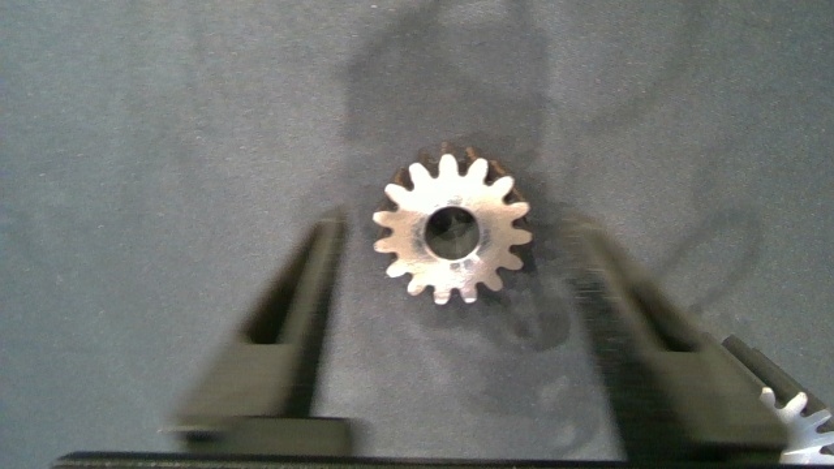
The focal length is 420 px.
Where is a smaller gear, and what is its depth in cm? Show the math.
Position in the image: (454, 240)
Opposite edges: (420, 163), (478, 281)
Size in pixels = √((478 - 420)² + (281 - 163)²) = 131 px
Physical size ≈ 3.8 cm
Distance from the camera = focal length × physical size / size in pixels = 420 × 3.8 / 131 = 12.2 cm
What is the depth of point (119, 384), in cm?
16.8
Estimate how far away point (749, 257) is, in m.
0.139
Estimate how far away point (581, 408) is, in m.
0.163
